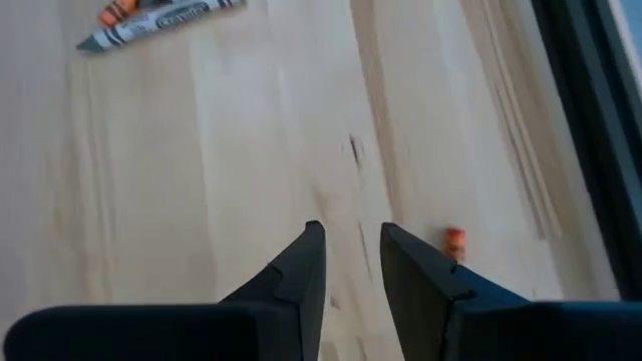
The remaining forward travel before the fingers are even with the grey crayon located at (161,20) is 90mm.
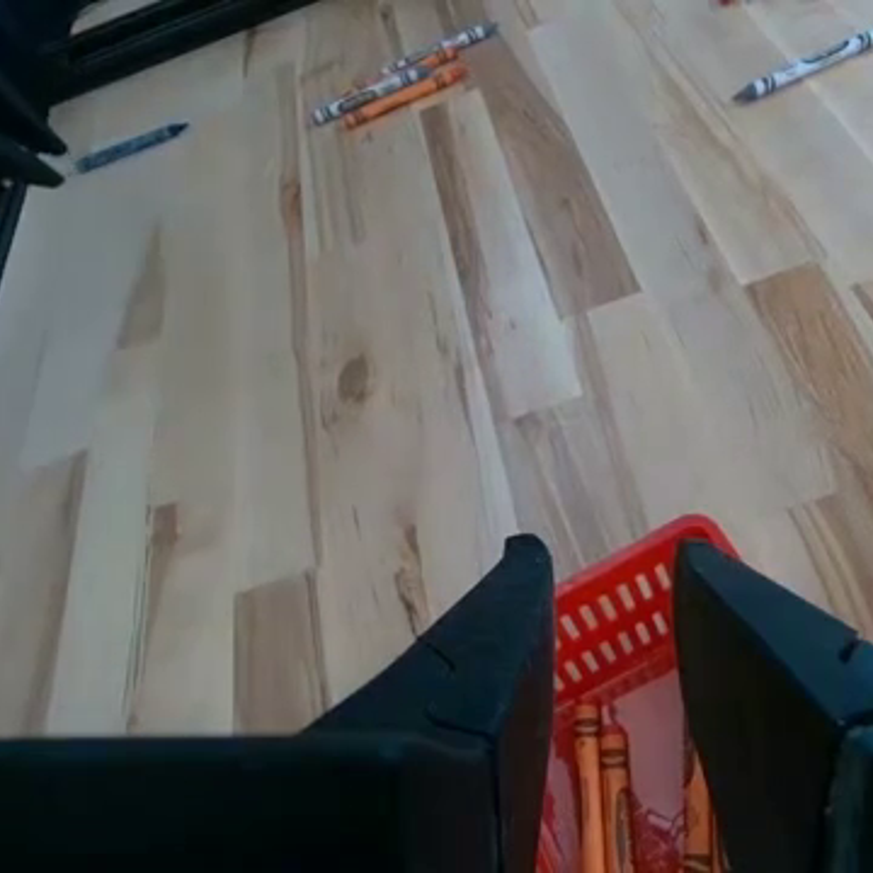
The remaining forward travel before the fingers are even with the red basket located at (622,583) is 124mm.
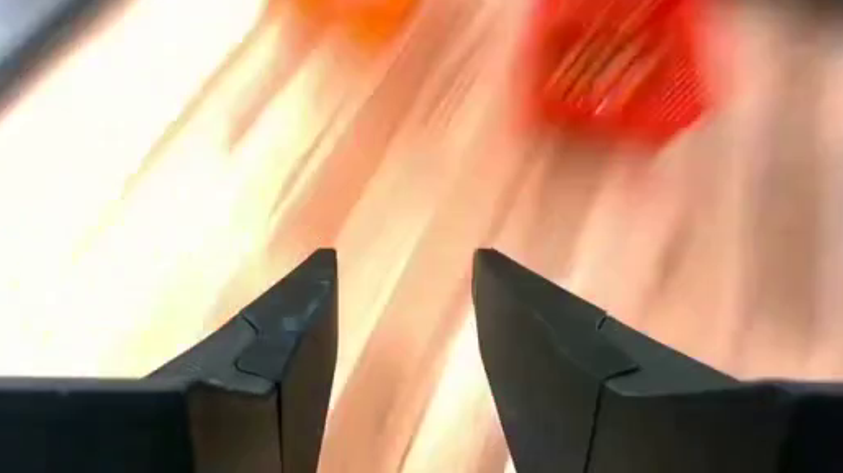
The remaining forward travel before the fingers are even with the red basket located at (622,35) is 325mm.
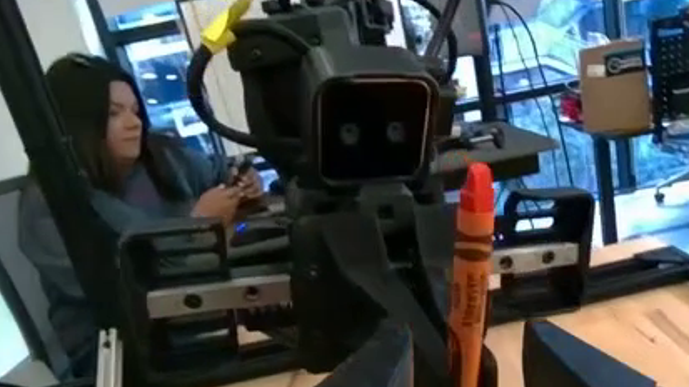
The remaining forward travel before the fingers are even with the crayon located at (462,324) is 18mm.
